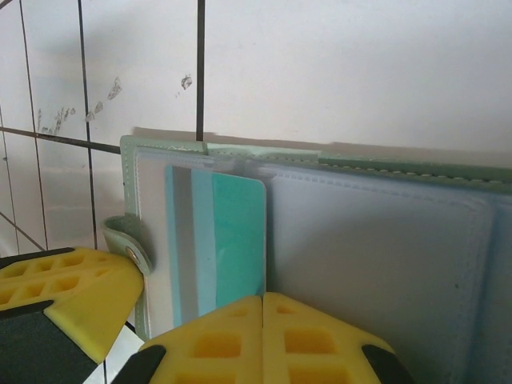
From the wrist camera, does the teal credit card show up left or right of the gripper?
Left
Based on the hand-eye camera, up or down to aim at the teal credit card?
Up
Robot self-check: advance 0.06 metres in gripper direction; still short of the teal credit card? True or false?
False
